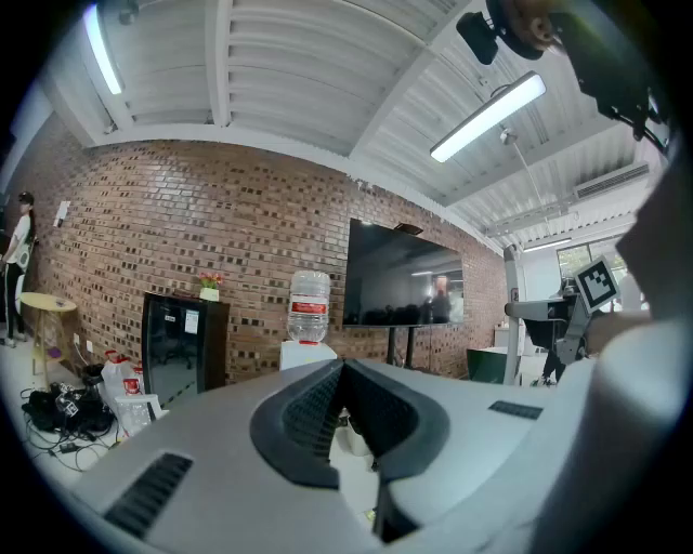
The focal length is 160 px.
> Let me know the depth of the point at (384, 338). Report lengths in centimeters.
Maybe 152.9cm.
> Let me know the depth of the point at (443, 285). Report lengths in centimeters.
Maybe 138.8cm.
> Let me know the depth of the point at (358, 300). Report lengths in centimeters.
Maybe 104.0cm.
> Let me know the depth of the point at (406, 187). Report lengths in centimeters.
Maybe 203.8cm.
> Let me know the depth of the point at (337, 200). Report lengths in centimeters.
Maybe 154.2cm.
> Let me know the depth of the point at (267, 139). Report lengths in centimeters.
Maybe 132.6cm.
